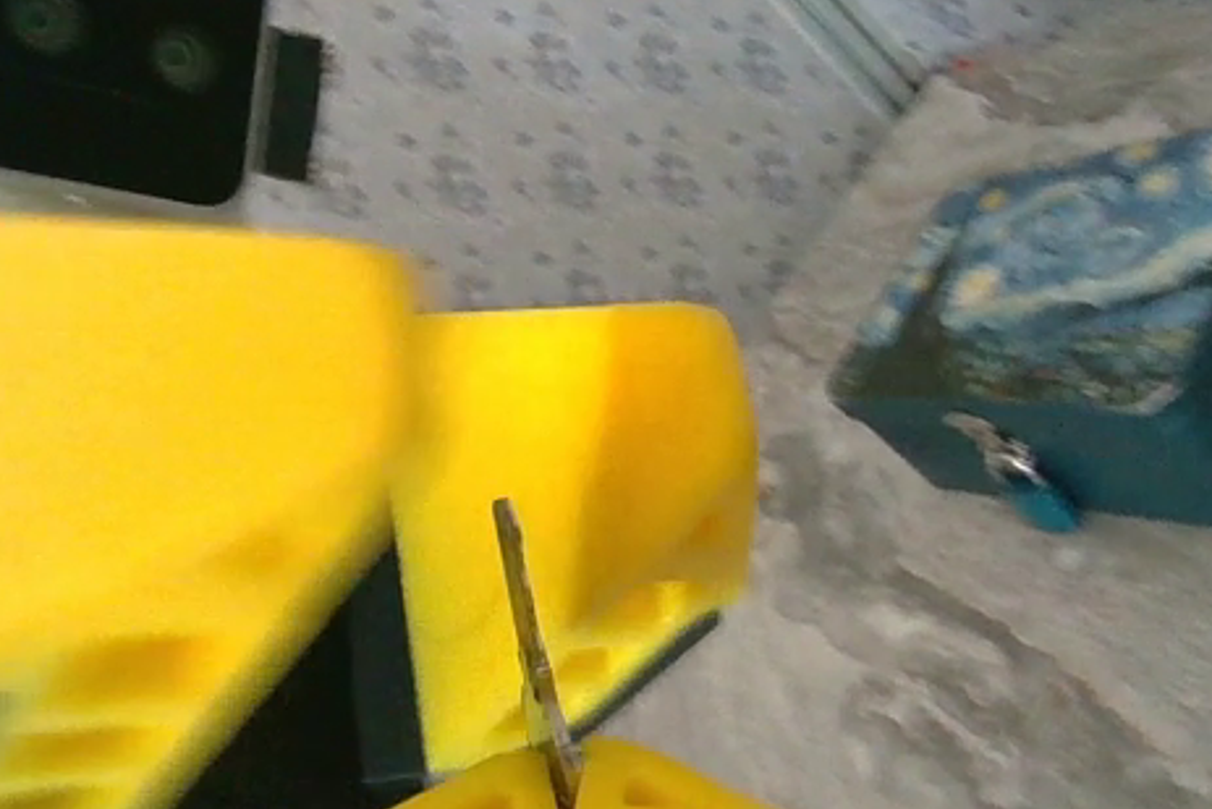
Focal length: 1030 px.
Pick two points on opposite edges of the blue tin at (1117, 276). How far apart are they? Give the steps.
Physical size ≈ 14.1 cm
Endpoints: (1085, 509), (1135, 146)
Size in pixels = sqrt((1135 - 1085)^2 + (509 - 146)^2) = 366 px
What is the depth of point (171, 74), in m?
0.13
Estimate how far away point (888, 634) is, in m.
0.45
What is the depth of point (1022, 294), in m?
0.39
